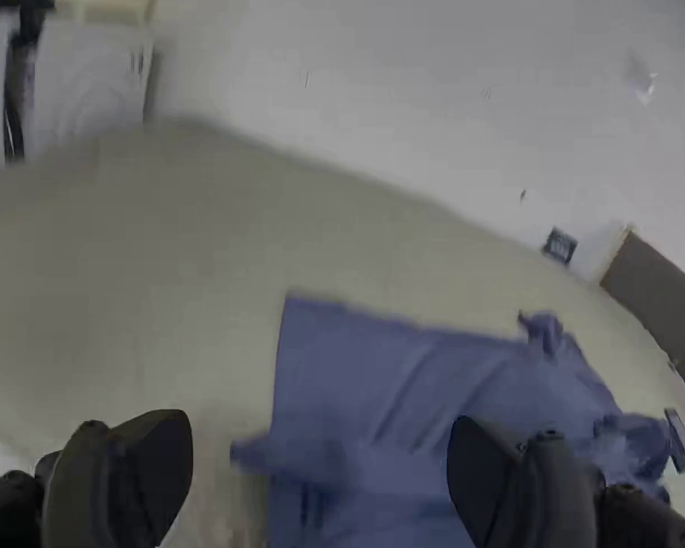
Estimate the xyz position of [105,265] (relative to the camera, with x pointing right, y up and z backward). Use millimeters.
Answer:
(-300, 11, -330)

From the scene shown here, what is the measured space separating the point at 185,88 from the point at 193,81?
0.164ft

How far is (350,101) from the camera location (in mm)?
1070

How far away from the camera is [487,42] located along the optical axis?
0.898 metres

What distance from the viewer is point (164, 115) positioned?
112.1cm

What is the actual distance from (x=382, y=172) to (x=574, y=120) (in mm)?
861

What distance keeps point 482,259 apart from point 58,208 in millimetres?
971

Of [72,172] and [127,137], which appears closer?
[72,172]

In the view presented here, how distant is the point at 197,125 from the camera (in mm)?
1091

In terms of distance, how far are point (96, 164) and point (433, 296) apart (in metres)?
0.757

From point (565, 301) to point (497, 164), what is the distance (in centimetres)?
59.8

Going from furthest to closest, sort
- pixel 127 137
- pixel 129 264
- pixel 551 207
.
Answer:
pixel 551 207 → pixel 127 137 → pixel 129 264

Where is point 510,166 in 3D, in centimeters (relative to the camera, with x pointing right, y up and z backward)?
(67.8, 43.0, -112.6)

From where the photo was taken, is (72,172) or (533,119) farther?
(533,119)

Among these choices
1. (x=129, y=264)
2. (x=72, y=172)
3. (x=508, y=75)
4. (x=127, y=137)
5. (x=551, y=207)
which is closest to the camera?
(x=129, y=264)

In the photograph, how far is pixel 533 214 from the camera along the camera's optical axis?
1.207m

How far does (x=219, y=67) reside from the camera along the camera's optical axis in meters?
1.020

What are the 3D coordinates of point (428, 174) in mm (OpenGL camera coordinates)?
(338, 385, -1178)

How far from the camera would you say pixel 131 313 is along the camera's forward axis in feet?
0.963

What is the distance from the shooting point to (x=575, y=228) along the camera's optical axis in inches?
47.62

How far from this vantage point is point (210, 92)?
1.074 meters

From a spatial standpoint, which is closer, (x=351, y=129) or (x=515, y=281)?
(x=515, y=281)

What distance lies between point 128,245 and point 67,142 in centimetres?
69.9
